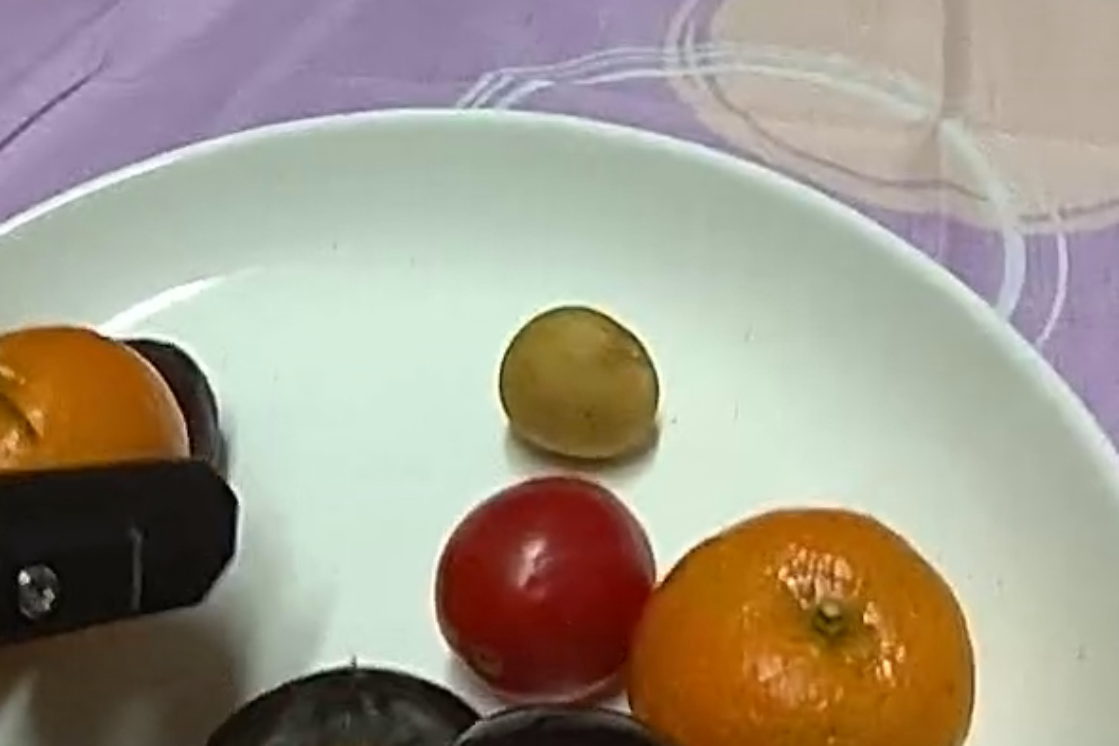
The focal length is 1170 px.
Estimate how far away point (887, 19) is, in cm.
29.4
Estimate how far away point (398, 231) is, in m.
0.22
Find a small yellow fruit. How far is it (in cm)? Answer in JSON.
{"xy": [580, 387], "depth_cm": 18.7}
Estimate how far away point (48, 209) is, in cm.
21.7
